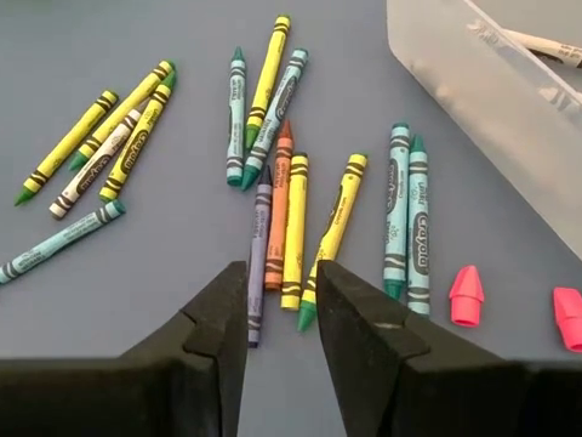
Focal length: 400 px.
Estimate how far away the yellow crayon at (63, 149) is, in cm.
24.4
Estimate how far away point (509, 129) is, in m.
0.160
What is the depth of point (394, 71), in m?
0.217
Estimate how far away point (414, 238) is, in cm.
17.6
